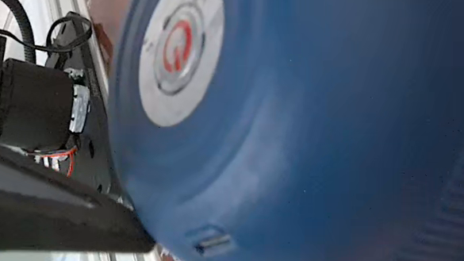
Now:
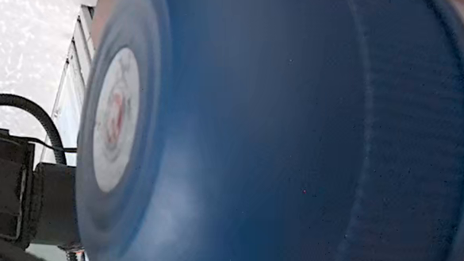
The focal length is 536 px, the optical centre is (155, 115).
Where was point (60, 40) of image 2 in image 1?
out of view
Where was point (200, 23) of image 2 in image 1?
moved
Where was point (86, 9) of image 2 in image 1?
out of view
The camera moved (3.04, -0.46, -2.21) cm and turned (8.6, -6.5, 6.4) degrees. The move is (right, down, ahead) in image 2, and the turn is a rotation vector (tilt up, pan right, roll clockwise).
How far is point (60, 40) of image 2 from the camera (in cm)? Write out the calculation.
Match in image 1: out of view, so can't triangulate
Depth ≈ 72.9 cm
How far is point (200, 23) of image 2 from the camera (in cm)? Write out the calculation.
Match in image 1: it moved, so can't triangulate
Depth ≈ 9.4 cm
